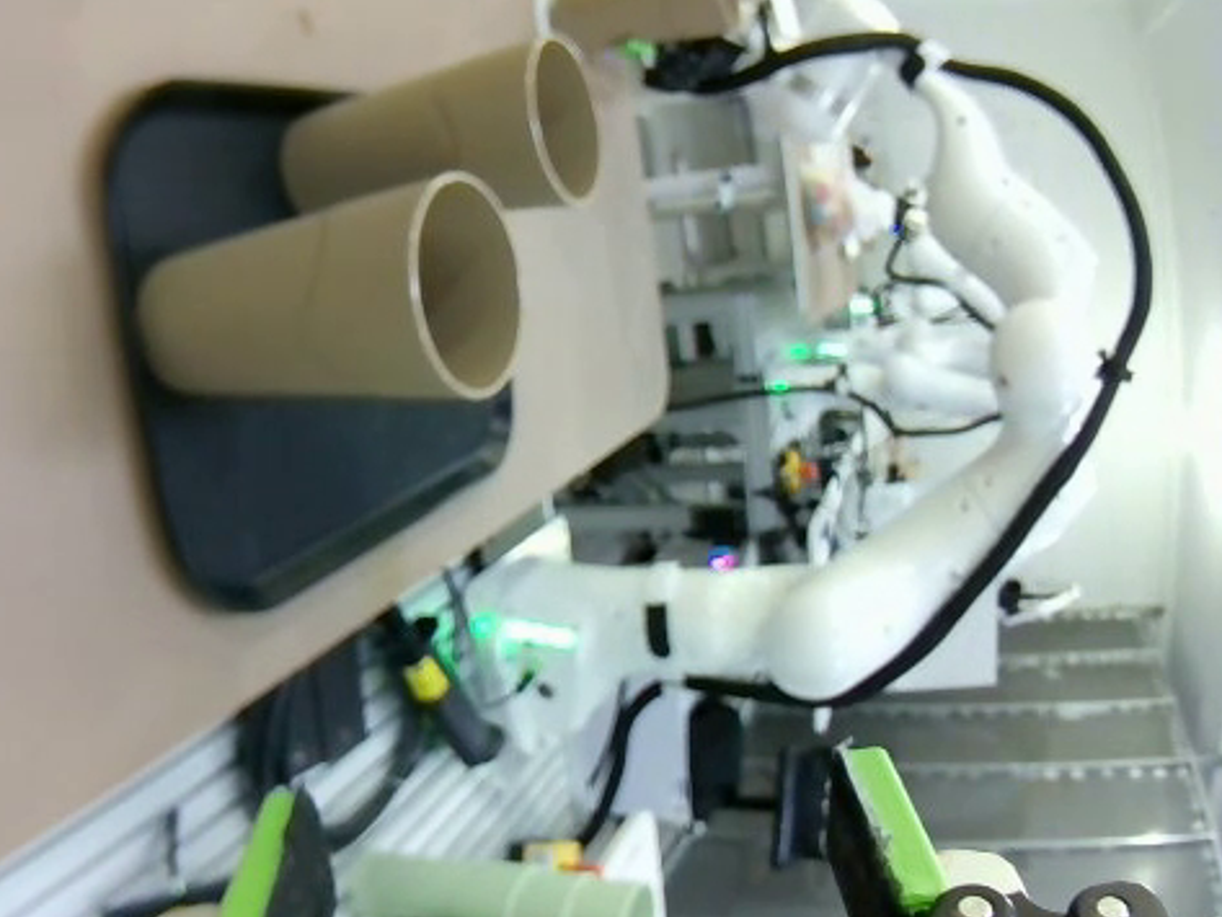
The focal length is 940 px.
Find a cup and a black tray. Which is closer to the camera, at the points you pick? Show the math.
Cup: at (378, 295), depth ≈ 32.3 cm
Black tray: at (280, 489), depth ≈ 48.7 cm
Depths: 32.3 < 48.7
Answer: cup
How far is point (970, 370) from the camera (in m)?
2.035
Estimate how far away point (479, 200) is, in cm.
36.6
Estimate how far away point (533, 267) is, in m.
0.761
